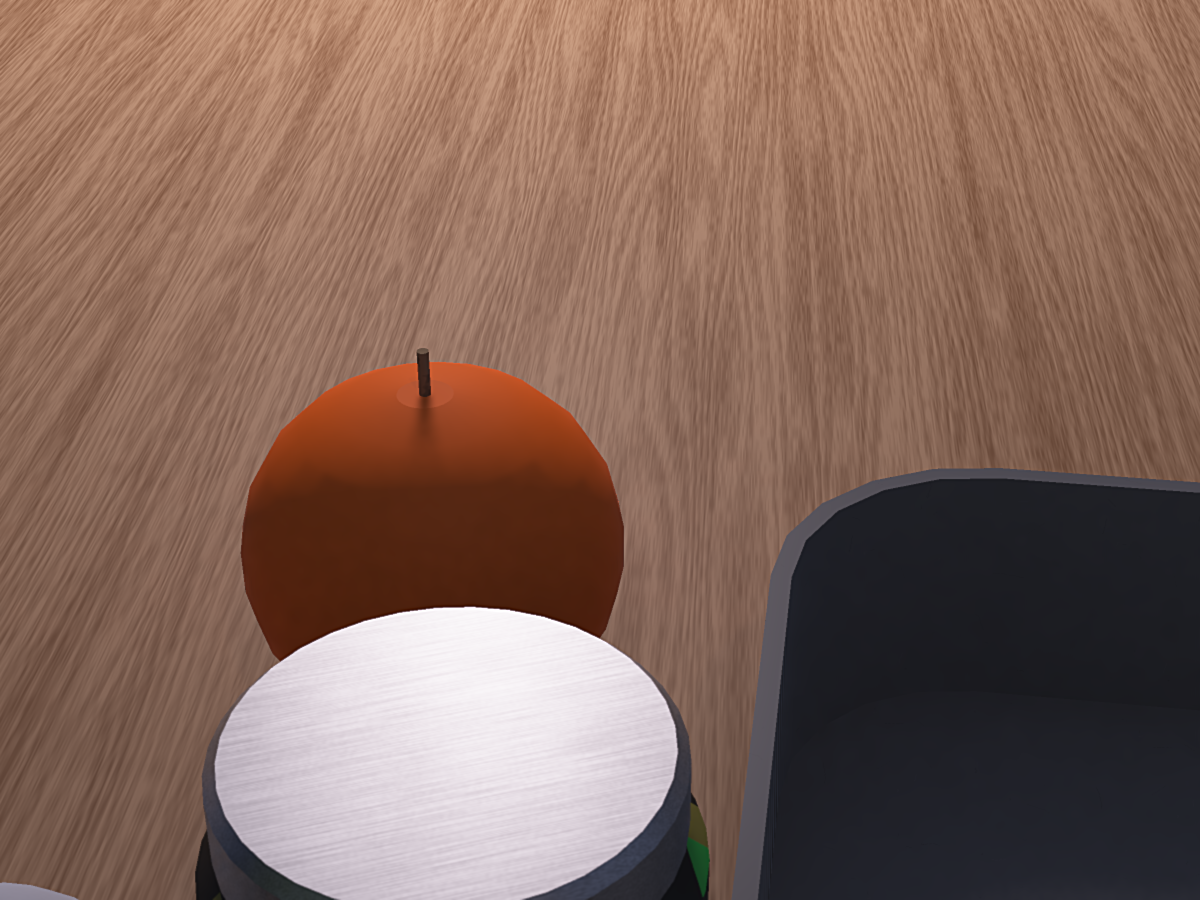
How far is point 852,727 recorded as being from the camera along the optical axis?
0.424 meters

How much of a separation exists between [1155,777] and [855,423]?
0.518ft

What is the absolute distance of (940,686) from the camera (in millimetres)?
434

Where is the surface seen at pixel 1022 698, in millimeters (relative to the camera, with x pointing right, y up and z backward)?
(94, -56, -433)

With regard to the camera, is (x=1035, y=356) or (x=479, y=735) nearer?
(x=479, y=735)

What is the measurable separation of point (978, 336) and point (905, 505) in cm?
19.0

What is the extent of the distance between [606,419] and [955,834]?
0.185 meters

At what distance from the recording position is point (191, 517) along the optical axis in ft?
1.645

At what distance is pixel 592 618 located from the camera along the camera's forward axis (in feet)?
1.330

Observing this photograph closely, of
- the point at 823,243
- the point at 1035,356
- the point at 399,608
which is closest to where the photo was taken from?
the point at 399,608

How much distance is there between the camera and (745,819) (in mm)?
317

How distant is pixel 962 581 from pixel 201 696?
0.172 meters

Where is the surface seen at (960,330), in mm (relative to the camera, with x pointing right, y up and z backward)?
(109, 36, -586)

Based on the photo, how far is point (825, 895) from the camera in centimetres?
38.1

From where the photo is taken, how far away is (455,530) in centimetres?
38.3

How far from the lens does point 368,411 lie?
399mm

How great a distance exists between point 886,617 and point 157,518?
0.195 meters

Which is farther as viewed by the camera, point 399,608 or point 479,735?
point 399,608

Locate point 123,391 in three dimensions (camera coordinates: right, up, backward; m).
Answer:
(-0.137, 0.017, -0.557)

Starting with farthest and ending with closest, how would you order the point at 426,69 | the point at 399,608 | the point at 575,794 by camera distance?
the point at 426,69 > the point at 399,608 > the point at 575,794

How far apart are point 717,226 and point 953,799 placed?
288 mm

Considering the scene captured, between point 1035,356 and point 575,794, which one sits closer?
point 575,794

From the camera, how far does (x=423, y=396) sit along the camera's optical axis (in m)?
0.402
